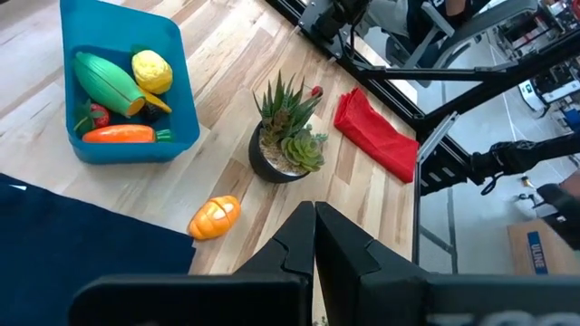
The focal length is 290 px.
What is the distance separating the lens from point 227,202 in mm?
368

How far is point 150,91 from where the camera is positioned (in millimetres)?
378

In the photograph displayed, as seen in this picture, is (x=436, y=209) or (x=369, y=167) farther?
(x=436, y=209)

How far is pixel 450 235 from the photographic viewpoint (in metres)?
2.406

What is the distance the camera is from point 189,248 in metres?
0.340

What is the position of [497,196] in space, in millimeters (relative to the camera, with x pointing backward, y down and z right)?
(-3296, 346, 2326)

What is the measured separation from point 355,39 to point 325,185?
44.7 centimetres

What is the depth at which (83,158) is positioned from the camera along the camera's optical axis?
30.8cm

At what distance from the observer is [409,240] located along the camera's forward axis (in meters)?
0.595

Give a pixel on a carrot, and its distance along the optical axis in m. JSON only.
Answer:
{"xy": [122, 134], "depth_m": 0.319}

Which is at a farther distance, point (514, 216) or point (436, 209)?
point (514, 216)

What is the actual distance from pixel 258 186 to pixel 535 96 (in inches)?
255.04

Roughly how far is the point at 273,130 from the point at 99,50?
252mm

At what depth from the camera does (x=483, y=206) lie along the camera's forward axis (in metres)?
3.008

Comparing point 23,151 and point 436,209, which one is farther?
point 436,209

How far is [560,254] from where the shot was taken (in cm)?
256.3

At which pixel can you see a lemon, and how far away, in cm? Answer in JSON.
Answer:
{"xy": [151, 70], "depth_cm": 36.2}

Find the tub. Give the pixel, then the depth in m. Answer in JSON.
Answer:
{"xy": [185, 114], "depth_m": 0.364}

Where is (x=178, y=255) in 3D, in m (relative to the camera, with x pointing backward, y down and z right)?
(-0.329, 0.102, -0.128)

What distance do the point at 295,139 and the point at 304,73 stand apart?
0.849ft
